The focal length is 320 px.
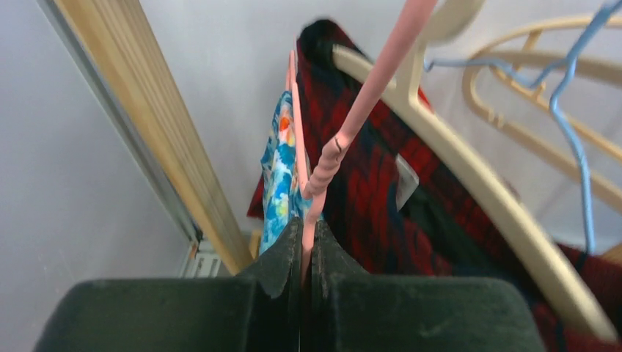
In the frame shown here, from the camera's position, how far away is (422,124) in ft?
0.590

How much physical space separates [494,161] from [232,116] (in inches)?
15.88

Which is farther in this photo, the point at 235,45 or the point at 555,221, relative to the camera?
the point at 555,221

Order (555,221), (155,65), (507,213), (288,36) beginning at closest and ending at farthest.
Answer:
(507,213), (155,65), (288,36), (555,221)

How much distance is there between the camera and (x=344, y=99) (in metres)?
0.249

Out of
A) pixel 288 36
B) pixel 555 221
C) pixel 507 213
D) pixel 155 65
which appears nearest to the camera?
pixel 507 213

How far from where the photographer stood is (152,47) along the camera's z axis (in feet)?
0.678

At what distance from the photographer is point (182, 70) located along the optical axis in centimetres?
42.2

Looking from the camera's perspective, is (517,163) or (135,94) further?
(517,163)

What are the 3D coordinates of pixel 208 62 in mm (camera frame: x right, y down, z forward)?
(-134, -176, 412)

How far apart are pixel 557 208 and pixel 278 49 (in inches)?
20.71

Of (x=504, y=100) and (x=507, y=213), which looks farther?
(x=504, y=100)

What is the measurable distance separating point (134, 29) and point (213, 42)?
225 millimetres

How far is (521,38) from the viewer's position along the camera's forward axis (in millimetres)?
344

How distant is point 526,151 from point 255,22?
1.364 ft

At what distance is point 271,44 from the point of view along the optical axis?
386mm

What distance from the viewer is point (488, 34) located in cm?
34.2

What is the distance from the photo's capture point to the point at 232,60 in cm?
40.7

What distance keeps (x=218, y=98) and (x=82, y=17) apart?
0.300 m

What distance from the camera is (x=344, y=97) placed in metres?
0.249

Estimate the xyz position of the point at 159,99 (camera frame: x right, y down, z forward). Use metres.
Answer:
(-0.106, -0.068, 0.220)

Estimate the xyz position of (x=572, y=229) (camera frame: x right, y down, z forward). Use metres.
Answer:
(0.477, 0.056, 0.580)

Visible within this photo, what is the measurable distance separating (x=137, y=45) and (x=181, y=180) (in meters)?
0.108
